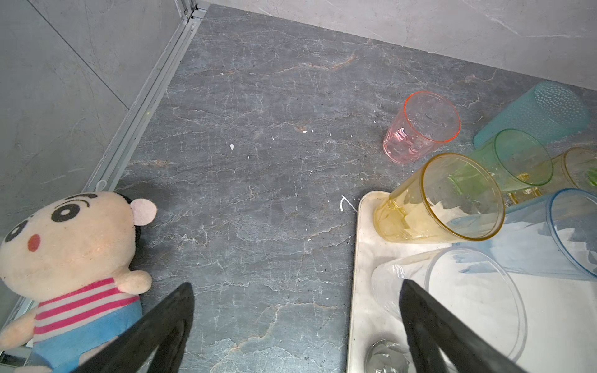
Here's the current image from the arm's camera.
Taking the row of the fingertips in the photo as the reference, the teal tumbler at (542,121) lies above it.
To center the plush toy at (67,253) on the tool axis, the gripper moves 225 mm left and 65 mm down.
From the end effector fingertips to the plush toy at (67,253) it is 250 mm.
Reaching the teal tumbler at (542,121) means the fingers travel 345 mm right, 23 mm up and 234 mm forward.
